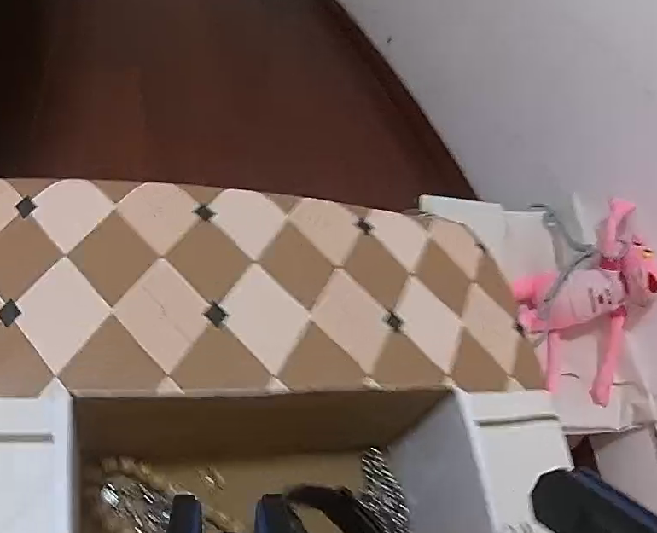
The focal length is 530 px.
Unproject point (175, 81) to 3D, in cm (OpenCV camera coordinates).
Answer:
(-37.3, -49.8, 127.7)

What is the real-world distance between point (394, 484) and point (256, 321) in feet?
0.409

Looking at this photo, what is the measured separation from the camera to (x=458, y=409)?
0.779 feet

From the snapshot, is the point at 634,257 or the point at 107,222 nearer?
the point at 107,222

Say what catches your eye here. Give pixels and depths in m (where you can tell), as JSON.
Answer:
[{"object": "beaded gold necklace", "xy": [127, 500]}, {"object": "black band", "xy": [346, 529]}, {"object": "open cardboard box", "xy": [254, 411], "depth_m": 0.213}]

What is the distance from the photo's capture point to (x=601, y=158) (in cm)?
88.1

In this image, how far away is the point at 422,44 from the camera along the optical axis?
141.6 centimetres

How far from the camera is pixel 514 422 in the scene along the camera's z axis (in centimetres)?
33.8

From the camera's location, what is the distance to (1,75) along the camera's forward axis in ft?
3.583

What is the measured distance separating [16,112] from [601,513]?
1260 millimetres

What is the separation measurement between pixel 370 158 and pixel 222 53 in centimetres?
55.2

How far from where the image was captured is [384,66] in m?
1.599

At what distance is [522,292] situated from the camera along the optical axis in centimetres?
82.7

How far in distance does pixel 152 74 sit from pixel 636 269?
46.48 inches

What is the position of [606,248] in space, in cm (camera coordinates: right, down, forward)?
(46.7, -5.1, 79.3)

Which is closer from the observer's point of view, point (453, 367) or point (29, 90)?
point (453, 367)

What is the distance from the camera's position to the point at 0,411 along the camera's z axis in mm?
216

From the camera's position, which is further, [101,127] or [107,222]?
[101,127]
